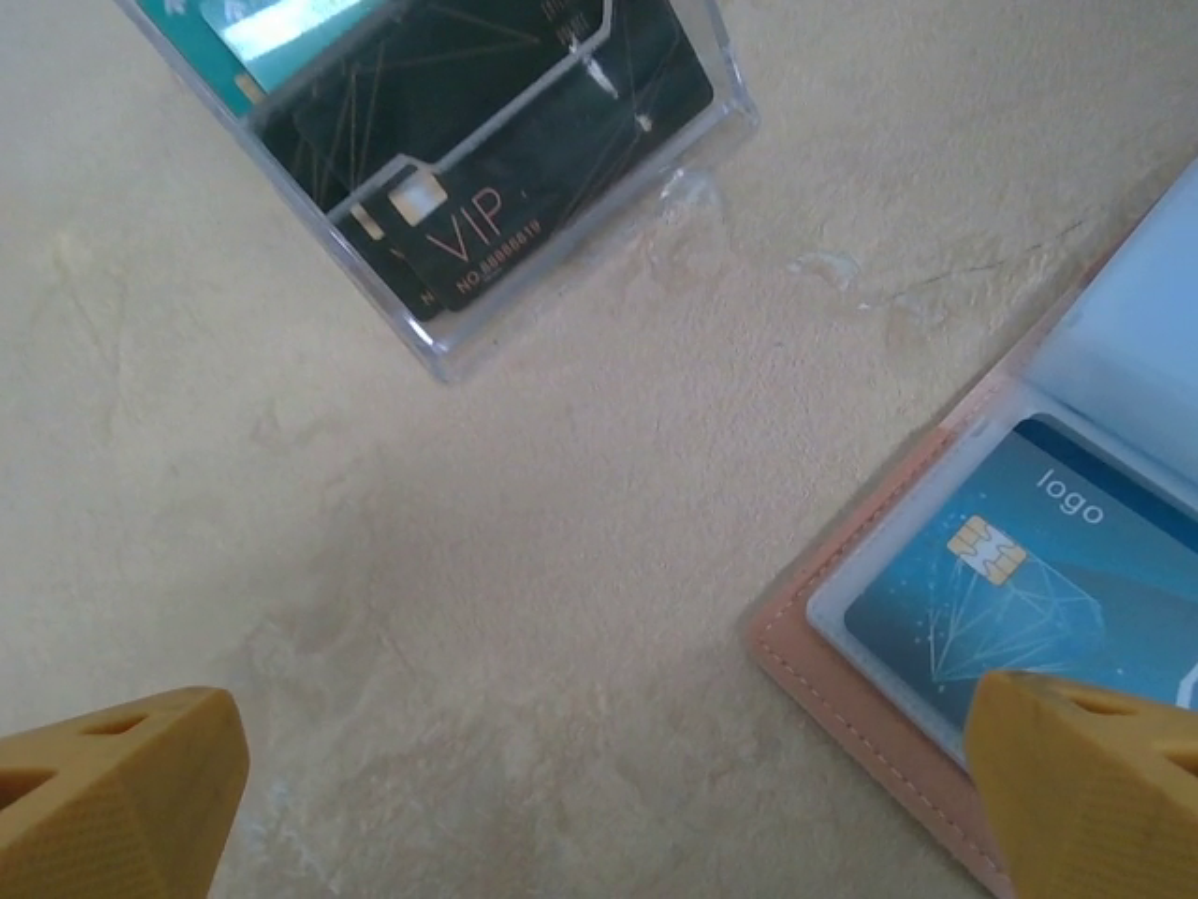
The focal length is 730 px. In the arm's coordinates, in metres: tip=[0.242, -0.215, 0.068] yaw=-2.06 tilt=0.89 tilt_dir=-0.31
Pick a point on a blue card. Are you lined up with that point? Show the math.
Blue card: pixel (1054, 566)
Where the gripper would land if lowered vertically: (656, 730)
Gap right in the image: about 0.072 m
Gap up in the image: about 0.026 m
Image right, in the arm's axes = (cos(yaw), sin(yaw)) = (cos(-2.06), sin(-2.06)) = (-0.470, -0.883)
Image up, in the arm's axes = (-sin(yaw), cos(yaw)) = (0.883, -0.470)
Move = gap right * image right + gap up * image up = 0.072 * (-0.470, -0.883) + 0.026 * (0.883, -0.470) = (-0.011, -0.076) m
Goal = tip + move = (0.242, -0.215) + (-0.011, -0.076) = (0.231, -0.291) m
Length of the move = sqrt((-0.011)^2 + (-0.076)^2) = 0.077 m
Lined up (within 0.02 m)? 0.077 >= 0.02, so no
